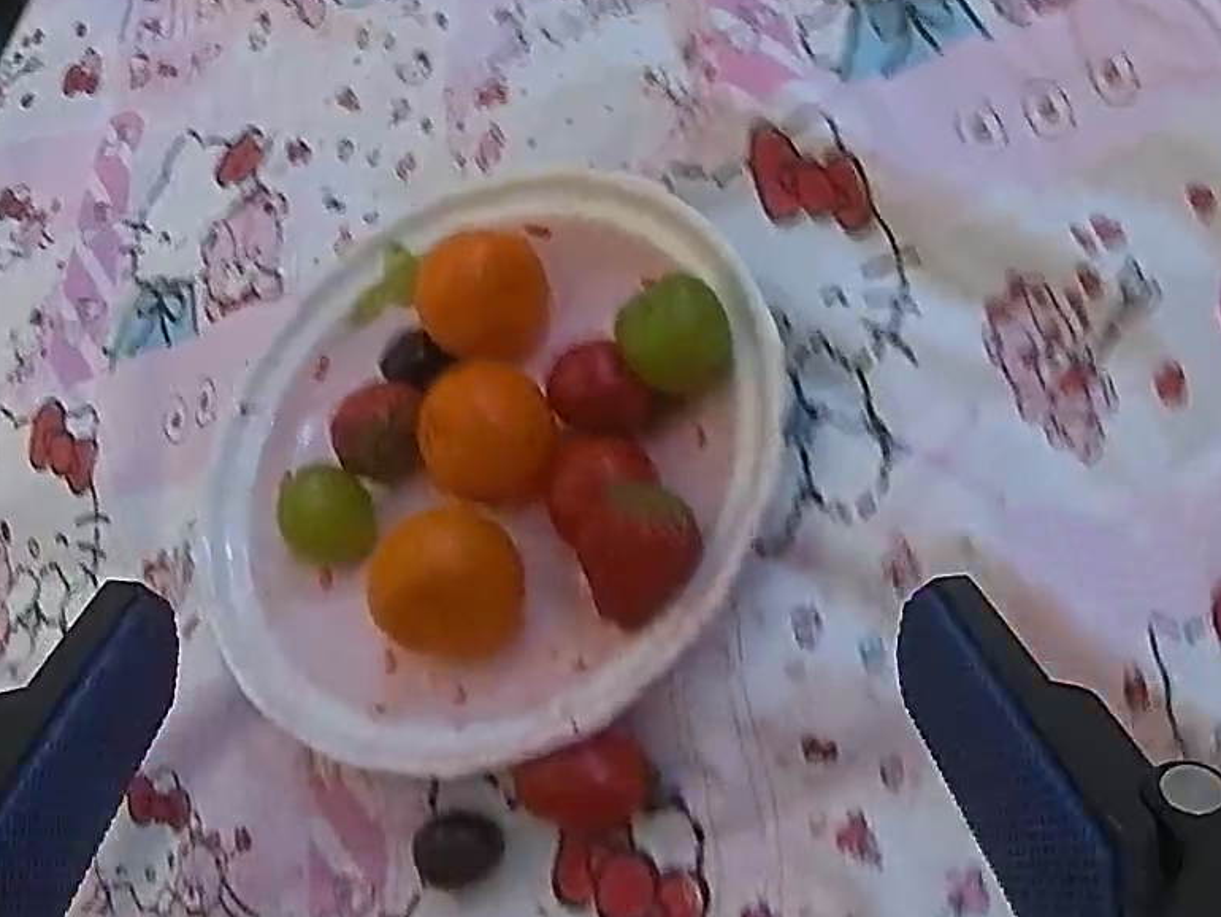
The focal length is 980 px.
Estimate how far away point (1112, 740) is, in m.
0.073
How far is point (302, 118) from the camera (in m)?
0.427
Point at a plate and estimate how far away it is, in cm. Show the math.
Pixel: (298, 638)
Opposite edges: (258, 709), (725, 242)
Size in the image = √((725 - 258)² + (709 - 242)²) = 660 px
True size ≈ 19.5 cm
Distance = focal length × true size / size in the image = 980 × 19.5 / 660 = 29.0 cm
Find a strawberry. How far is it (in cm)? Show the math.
Pixel: (641, 538)
Opposite edges: (585, 522), (684, 584)
Size in the image = √((684 - 585)² + (584 - 522)²) = 117 px
True size ≈ 2.9 cm
Distance = focal length × true size / size in the image = 980 × 2.9 / 117 = 24.3 cm
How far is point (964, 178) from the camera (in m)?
0.255
